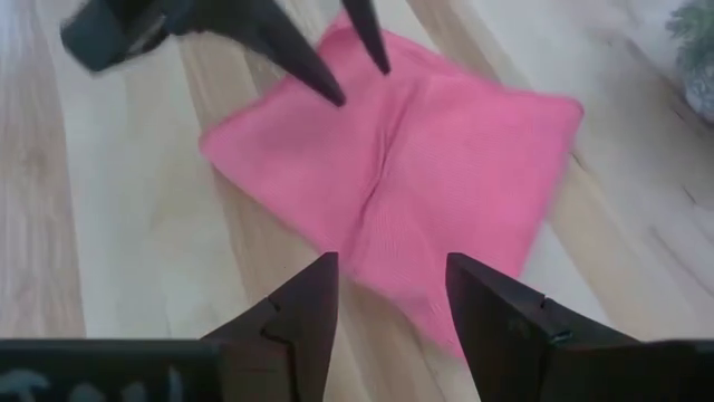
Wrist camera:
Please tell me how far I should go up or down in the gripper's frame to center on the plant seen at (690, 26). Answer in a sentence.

That's 7.6 cm up, gripper frame.

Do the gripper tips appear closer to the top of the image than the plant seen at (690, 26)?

No.

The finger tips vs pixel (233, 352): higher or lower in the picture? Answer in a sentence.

The finger tips are higher in the picture.

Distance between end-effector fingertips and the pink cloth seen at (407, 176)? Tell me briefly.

About 10.1 cm.

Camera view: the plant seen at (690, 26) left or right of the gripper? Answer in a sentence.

The answer is right.

